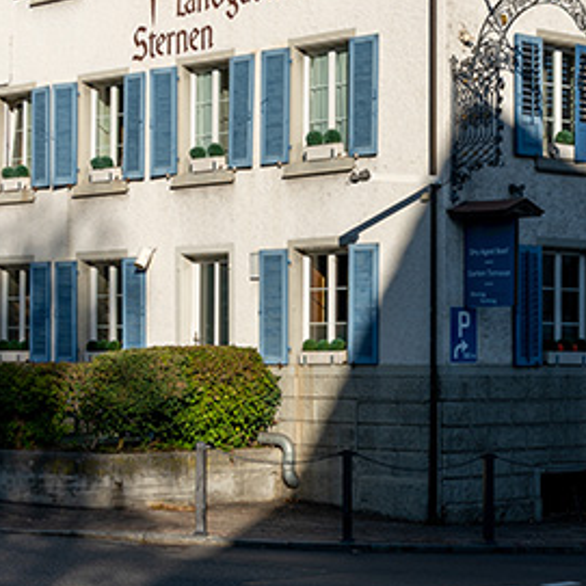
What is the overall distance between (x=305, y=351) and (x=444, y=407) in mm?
2457

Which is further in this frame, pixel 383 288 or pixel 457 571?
pixel 383 288

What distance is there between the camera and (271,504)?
23751mm

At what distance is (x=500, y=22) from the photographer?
897 inches

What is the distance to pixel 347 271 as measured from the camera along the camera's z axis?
23.9m

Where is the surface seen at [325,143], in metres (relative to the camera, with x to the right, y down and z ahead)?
(0.41, -1.88, 23.97)

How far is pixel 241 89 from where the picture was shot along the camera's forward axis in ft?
82.5

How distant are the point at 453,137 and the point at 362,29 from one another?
197 centimetres

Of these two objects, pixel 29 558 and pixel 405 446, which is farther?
pixel 405 446

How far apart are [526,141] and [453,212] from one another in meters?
1.52

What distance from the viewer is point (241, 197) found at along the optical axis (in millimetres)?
25246

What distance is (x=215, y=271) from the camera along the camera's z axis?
26.2m

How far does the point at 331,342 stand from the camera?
939 inches

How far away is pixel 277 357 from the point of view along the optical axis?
2453 centimetres

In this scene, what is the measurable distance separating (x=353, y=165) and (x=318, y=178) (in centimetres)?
73

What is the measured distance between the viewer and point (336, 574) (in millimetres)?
16889

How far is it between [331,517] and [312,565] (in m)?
5.06

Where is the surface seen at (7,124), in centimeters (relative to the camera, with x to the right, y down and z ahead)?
(-446, -264, 2994)

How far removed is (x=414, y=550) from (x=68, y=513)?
15.3ft

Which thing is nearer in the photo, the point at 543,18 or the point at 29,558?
the point at 29,558

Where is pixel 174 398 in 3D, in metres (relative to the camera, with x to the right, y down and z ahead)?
(-1.44, 1.28, 23.40)
